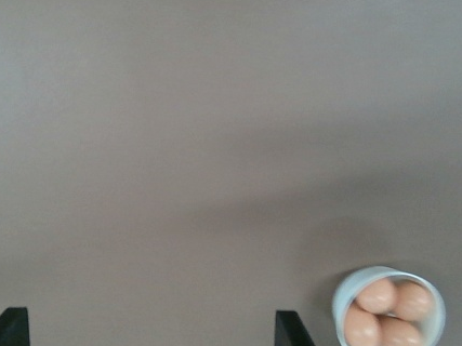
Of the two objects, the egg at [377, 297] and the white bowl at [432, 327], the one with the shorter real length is the egg.
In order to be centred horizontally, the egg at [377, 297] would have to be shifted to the left.
